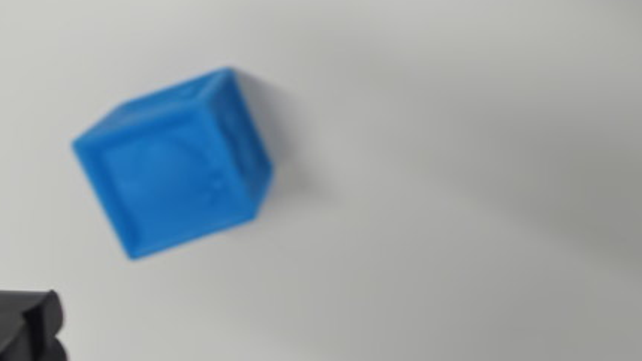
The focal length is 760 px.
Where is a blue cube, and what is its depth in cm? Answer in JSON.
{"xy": [175, 162], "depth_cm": 28.9}
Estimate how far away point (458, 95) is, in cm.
33.4
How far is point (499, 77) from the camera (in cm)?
33.2
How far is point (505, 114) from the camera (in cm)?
33.7
